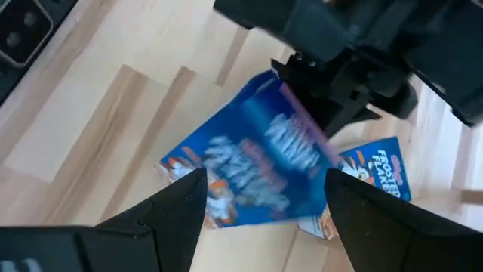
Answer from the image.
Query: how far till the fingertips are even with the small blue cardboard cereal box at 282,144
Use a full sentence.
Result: Looking down the gripper's axis, the fingertips are behind the small blue cardboard cereal box at 282,144 by 0.3 inches.
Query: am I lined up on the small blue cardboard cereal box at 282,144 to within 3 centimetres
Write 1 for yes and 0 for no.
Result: 1
